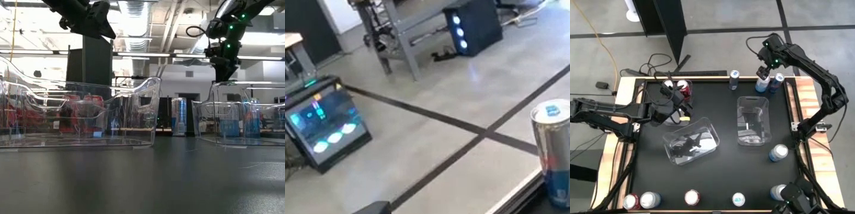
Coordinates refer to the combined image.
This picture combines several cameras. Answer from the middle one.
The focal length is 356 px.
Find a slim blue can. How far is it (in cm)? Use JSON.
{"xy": [559, 155], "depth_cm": 41.8}
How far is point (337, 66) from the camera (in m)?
4.642
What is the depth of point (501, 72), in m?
3.011
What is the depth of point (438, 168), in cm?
214.6
